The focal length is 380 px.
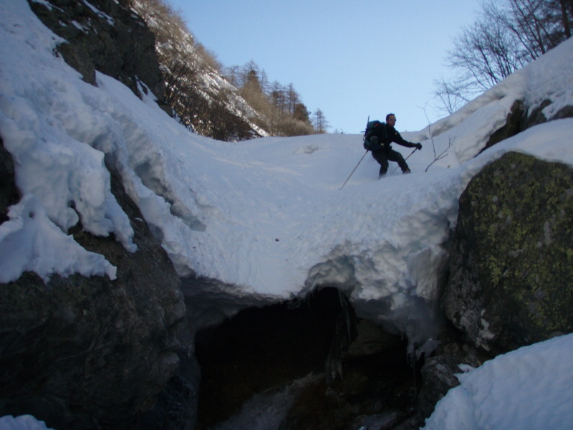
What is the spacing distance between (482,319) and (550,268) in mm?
921

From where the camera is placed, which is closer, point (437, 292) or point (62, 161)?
point (62, 161)

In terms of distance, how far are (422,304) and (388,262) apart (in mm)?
744

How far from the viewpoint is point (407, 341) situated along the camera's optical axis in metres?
5.96

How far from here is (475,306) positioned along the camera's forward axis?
14.8 ft

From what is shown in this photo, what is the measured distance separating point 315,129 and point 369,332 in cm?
3692

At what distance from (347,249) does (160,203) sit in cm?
287

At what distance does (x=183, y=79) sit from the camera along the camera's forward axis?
1820 centimetres

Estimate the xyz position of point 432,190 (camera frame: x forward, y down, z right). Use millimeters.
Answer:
(5625, -368, 2171)

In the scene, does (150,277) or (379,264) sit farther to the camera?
(379,264)

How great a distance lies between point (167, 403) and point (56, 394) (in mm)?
2218

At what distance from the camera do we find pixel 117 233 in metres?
4.05

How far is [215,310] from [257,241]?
133 centimetres

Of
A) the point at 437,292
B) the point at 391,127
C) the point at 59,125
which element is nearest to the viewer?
the point at 59,125

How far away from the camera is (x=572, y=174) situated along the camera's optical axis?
407 cm

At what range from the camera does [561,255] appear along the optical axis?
3.94 meters

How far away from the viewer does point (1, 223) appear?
118 inches

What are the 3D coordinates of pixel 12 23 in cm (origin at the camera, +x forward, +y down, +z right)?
(698, -354, -506)

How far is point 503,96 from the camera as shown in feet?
34.1

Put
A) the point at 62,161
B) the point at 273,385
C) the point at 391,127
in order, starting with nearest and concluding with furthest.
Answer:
the point at 62,161, the point at 273,385, the point at 391,127

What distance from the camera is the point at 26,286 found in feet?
9.62

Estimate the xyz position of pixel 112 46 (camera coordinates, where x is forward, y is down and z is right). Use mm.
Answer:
(10234, -4571, -4726)
